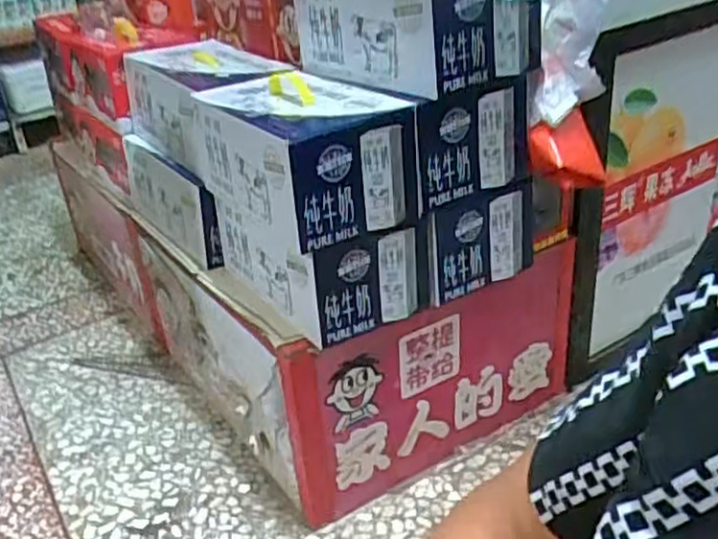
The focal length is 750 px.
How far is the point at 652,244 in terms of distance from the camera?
135.7 cm

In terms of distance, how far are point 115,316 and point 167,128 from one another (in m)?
0.621

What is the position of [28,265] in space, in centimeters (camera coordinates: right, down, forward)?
(-87.4, -1.1, 193.9)

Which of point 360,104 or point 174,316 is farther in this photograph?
point 174,316

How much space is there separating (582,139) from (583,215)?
13.5cm

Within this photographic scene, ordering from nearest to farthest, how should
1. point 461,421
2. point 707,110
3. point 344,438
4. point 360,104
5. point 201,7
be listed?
point 360,104 → point 344,438 → point 461,421 → point 707,110 → point 201,7

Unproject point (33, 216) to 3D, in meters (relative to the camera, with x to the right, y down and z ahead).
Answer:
(-1.013, -0.166, 2.280)

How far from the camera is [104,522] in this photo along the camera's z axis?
3.696 feet

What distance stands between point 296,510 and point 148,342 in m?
0.631

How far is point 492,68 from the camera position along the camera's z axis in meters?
0.931

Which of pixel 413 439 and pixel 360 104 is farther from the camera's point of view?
pixel 413 439

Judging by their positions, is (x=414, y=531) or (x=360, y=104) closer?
(x=360, y=104)

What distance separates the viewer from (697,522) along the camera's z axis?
19.7cm

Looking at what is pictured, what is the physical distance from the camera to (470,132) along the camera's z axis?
95.2cm

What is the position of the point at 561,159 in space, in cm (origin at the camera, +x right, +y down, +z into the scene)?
(28.3, -15.4, 107.3)

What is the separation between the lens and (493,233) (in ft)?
3.443

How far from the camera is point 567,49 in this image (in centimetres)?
97.2

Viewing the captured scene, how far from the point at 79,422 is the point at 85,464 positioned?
12.8cm

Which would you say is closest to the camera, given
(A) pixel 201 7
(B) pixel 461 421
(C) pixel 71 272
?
(B) pixel 461 421

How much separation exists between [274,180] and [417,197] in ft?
0.619

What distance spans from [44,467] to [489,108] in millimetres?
927

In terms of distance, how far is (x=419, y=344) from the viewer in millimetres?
1061

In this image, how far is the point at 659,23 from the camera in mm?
1162
